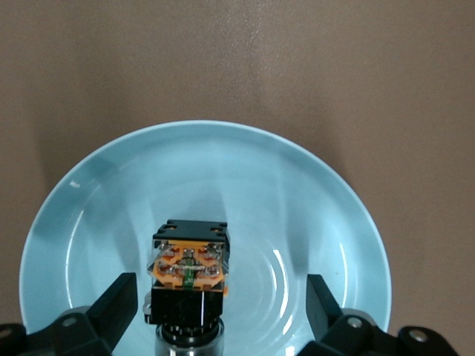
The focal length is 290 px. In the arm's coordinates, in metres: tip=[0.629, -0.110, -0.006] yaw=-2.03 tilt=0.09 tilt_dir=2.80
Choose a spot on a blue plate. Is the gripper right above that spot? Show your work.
Blue plate: pixel (299, 222)
Spot straight below the gripper: (221, 289)
Error right in the image ~ 0.043 m
Error up in the image ~ 0.041 m
Image right, in the arm's axes = (cos(yaw), sin(yaw)) = (cos(-2.03), sin(-2.03)) = (-0.443, -0.896)
Image up, in the arm's axes = (-sin(yaw), cos(yaw)) = (0.896, -0.443)
Move = error right * image right + error up * image up = 0.043 * (-0.443, -0.896) + 0.041 * (0.896, -0.443) = (0.018, -0.057) m
Goal = tip + move = (0.629, -0.110) + (0.018, -0.057) = (0.647, -0.167) m
Length of the move = sqrt(0.018**2 + (-0.057)**2) = 0.060 m
Lined up (within 0.02 m)? 0.060 >= 0.02, so no
